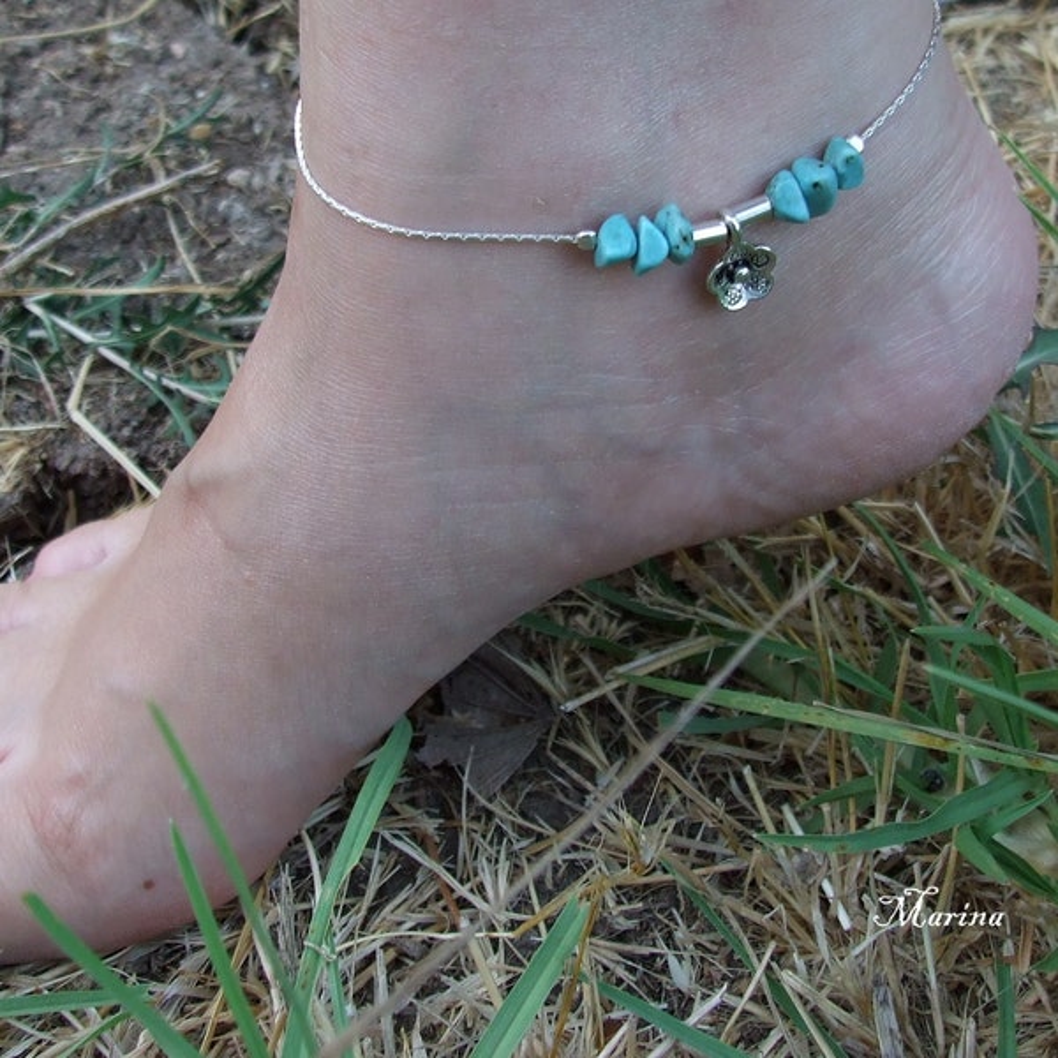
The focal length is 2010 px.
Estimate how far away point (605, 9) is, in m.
0.264
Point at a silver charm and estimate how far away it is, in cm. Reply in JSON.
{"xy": [741, 270], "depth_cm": 28.6}
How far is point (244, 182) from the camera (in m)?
0.416
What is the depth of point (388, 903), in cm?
32.2
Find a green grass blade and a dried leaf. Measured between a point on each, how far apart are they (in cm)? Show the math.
Green grass blade: pixel (923, 826), depth ≈ 29.1 cm
Dried leaf: pixel (487, 720), depth ≈ 34.3 cm
Difference in the image plane ≈ 6.5 cm
Depth difference = 34.3 − 29.1 = 5.2 cm
Distance = √(difference in the image plane² + depth difference²) = √(6.5² + 5.2²) = 8.3 cm
